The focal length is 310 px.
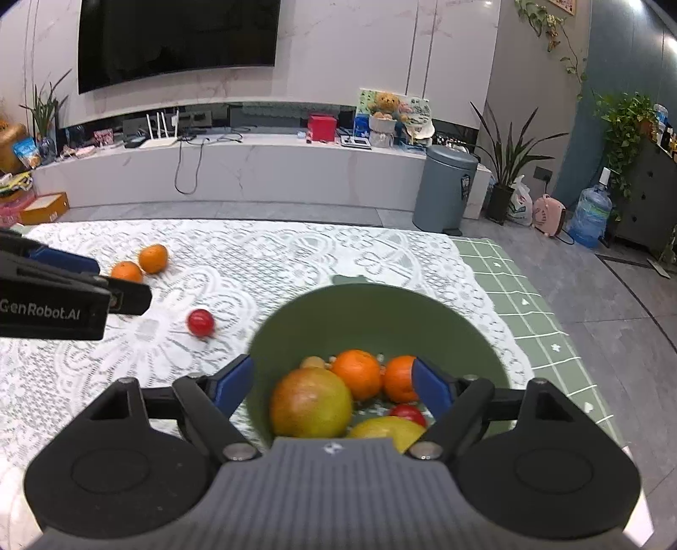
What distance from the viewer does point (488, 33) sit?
123.3cm

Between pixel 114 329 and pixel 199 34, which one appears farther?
pixel 199 34

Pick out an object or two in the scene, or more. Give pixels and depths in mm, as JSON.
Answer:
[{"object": "green bowl", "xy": [380, 309], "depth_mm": 296}, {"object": "large yellow-red fruit", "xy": [310, 408], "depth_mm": 212}]

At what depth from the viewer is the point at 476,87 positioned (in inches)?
57.49

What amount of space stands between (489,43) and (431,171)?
3.254ft

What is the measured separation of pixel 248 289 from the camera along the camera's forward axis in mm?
395

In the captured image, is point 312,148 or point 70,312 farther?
point 312,148

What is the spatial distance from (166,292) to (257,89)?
4.972 feet

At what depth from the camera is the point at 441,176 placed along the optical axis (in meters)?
1.32

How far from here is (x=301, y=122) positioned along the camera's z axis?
5.343ft

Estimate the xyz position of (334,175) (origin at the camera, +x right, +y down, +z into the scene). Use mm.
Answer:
(1, -537, 1526)

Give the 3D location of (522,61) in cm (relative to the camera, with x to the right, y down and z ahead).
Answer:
(115.7, -135.5, 132.2)

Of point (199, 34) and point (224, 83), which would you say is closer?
point (199, 34)

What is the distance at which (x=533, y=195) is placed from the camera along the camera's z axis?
1.89 metres

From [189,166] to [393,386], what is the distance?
155.9 centimetres

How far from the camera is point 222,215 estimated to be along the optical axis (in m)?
1.44

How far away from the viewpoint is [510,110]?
1533 millimetres

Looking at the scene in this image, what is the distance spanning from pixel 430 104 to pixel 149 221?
5.364 feet
